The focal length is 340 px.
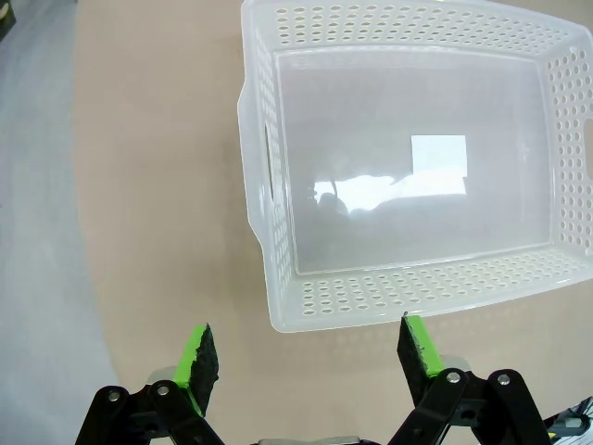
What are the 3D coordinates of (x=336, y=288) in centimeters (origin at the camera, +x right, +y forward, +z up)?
(3.1, 24.9, -4.6)

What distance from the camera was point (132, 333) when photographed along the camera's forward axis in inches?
11.36

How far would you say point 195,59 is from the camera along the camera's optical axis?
0.25m

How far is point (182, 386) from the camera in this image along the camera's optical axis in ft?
0.36

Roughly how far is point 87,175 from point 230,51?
0.17m

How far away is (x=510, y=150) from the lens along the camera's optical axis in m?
0.25

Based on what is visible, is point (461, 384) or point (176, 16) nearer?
point (461, 384)

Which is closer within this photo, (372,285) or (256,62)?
(256,62)

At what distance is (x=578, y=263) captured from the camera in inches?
8.69

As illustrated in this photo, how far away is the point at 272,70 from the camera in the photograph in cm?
24.6

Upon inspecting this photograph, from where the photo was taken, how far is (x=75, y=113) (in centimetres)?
25.8

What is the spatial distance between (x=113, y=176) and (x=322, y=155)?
7.24 inches

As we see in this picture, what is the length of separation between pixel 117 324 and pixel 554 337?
463 millimetres

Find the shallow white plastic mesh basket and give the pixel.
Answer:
[268, 184]

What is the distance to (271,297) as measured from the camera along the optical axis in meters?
0.20

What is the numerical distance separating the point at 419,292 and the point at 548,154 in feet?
0.64

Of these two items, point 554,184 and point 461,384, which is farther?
point 554,184

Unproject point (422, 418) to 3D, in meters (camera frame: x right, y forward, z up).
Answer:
(0.036, 0.080, -0.055)
